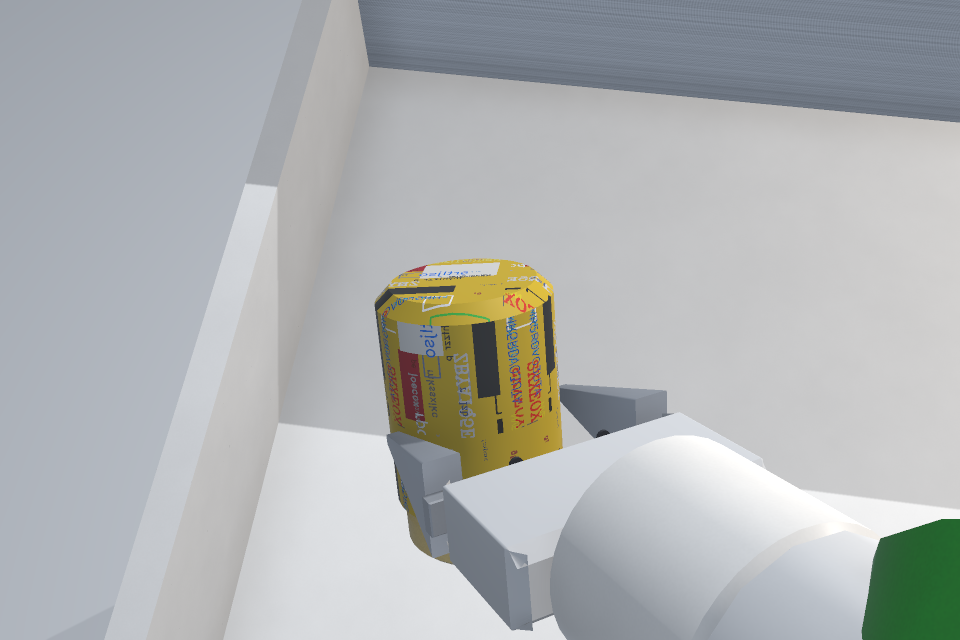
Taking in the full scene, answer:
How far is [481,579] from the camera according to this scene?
291mm

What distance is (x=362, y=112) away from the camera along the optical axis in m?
0.776

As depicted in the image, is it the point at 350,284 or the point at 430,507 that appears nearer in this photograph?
the point at 430,507

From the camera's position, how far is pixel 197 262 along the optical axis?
1824 millimetres

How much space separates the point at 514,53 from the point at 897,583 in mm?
628

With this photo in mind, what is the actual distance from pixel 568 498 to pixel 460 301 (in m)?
0.089

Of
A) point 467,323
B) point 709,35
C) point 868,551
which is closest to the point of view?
point 868,551

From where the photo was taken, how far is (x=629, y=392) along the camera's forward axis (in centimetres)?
35.8

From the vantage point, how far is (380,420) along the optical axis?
653 mm

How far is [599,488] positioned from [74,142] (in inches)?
76.37

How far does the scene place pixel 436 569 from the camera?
60.5 centimetres

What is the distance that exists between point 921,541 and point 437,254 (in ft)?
1.783

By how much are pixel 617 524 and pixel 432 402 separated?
11.8cm

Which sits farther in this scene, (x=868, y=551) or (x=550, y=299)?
(x=550, y=299)

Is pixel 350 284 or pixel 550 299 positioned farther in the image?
pixel 350 284

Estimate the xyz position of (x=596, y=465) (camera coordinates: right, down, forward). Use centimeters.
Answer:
(3.7, 4.6, 30.9)

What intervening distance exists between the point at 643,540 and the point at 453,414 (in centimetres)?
12.4

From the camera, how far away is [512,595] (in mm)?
274

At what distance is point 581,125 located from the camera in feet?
2.510

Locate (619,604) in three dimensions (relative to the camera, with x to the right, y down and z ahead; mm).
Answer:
(34, 70, 241)

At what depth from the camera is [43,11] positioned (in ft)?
6.998

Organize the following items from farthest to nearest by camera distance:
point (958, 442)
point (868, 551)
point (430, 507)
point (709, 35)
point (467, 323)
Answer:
point (709, 35), point (958, 442), point (467, 323), point (430, 507), point (868, 551)

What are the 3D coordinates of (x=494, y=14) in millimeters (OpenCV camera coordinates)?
(11, -228, 728)
